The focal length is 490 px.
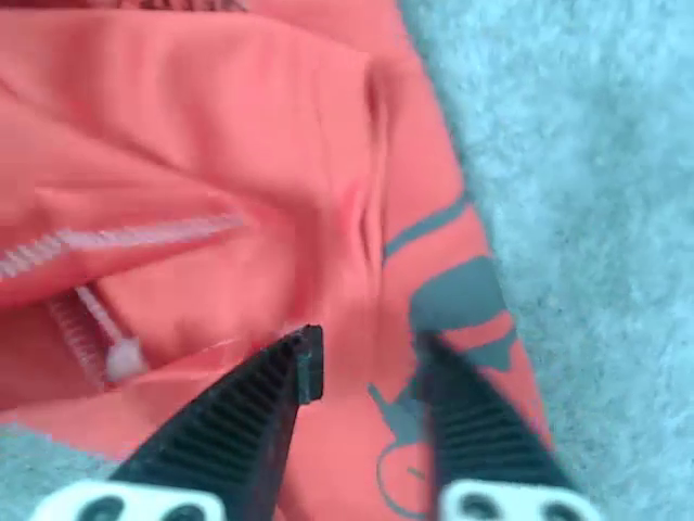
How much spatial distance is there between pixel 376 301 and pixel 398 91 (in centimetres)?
5.8

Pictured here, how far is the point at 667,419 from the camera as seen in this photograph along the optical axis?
0.591ft

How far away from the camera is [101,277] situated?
14.2 cm

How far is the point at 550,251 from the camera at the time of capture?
0.155 metres

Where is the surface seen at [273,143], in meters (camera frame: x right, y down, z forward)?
(-0.018, -0.030, 0.132)

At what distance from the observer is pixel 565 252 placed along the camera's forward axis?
0.510ft

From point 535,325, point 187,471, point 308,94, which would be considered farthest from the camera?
point 535,325

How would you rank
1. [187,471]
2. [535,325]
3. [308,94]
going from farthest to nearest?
[535,325]
[308,94]
[187,471]

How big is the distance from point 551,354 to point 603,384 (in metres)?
0.024

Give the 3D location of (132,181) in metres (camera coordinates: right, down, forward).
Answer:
(-0.057, -0.020, 0.134)

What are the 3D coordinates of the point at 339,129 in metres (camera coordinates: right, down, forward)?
(0.000, -0.034, 0.131)

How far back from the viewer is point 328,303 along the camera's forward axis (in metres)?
0.143

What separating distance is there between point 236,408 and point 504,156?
10.1 centimetres

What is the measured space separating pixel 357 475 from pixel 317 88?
0.399 feet

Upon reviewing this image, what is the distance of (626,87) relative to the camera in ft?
0.457

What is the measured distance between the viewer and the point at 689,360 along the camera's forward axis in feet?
0.564

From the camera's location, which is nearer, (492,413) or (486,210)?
(492,413)

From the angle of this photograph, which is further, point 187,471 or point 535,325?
point 535,325

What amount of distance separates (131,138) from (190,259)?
0.036 meters

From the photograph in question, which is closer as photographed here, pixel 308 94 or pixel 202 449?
pixel 202 449

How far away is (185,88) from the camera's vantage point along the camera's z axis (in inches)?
5.06

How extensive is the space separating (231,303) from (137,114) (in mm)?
57

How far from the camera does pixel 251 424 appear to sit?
0.312 feet
